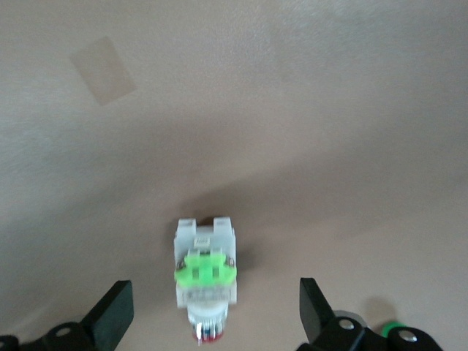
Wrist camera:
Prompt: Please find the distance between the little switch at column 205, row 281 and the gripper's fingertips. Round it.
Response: roughly 0.01 m

